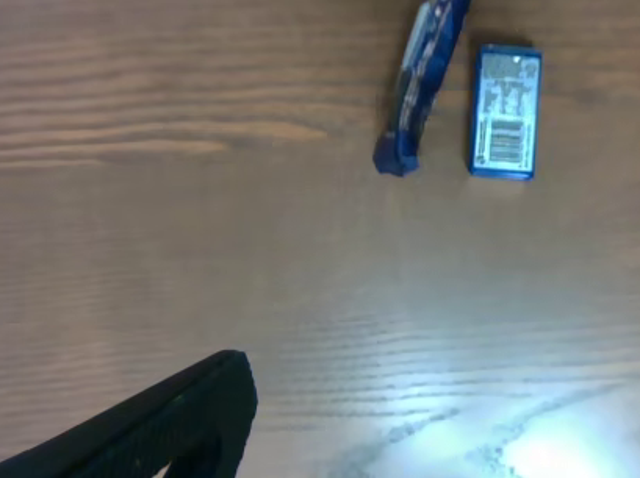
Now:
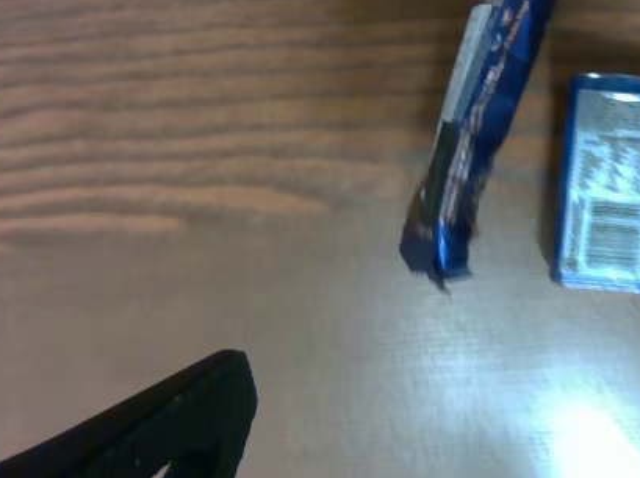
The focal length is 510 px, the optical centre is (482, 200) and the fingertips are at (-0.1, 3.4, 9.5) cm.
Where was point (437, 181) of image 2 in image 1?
[397, 103]
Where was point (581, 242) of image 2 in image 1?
[486, 145]
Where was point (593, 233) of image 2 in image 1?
[493, 139]
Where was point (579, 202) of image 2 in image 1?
[484, 120]
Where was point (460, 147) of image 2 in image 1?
[412, 84]
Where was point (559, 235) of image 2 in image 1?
[473, 143]
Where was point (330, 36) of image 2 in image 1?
[331, 30]
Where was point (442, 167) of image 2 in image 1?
[400, 96]
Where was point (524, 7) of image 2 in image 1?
[448, 6]
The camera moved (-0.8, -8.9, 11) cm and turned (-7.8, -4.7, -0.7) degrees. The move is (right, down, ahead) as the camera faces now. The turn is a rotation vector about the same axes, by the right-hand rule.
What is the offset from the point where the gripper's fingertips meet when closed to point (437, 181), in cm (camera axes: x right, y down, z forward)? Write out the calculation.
In image 1: (397, 103)
Lens distortion: small
Corrected for the turn = (397, 103) rotated by (7.8, 4.7, 0.7) degrees = (439, 29)
Shift in y = 29 - 181 = -152 px
Pixels from centre = 29 - 200 = -171 px
Depth = (focal length * move down - pixels from centre * move ahead) / shift = (510 * (-8.9) - (-171) * 11) / (-152) = (-4539 - (-1881)) / (-152) = -2658 / (-152) = 17.5 cm
Right of the camera = (x - centre x) * depth / focal length = (437 - 482) * 17.5 / 510 = -1.5 cm
Down from the camera = (y - centre y) * depth / focal length = (181 - 200) * 17.5 / 510 = -0.7 cm
From the fingertips = (right, down, depth) - fingertips = (-1.5, -0.7, 17.5) - (-0.1, 3.4, 9.5) = (-1.4, -4.1, 8.0) cm
Is that point where the fingertips would close? no
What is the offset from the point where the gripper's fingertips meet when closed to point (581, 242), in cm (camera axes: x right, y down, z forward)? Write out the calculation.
In image 1: (486, 145)
Lens distortion: small
Corrected for the turn = (486, 145) rotated by (7.8, 4.7, 0.7) degrees = (530, 73)
Shift in y = 73 - 242 = -169 px
Pixels from centre = 73 - 200 = -127 px
Depth = (focal length * move down - pixels from centre * move ahead) / shift = (510 * (-8.9) - (-127) * 11) / (-169) = (-4539 - (-1397)) / (-169) = -3142 / (-169) = 18.6 cm
Right of the camera = (x - centre x) * depth / focal length = (581 - 482) * 18.6 / 510 = 3.6 cm
Down from the camera = (y - centre y) * depth / focal length = (242 - 200) * 18.6 / 510 = 1.5 cm
From the fingertips = (right, down, depth) - fingertips = (3.6, 1.5, 18.6) - (-0.1, 3.4, 9.5) = (3.7, -1.9, 9.1) cm
Is that point where the fingertips would close? no
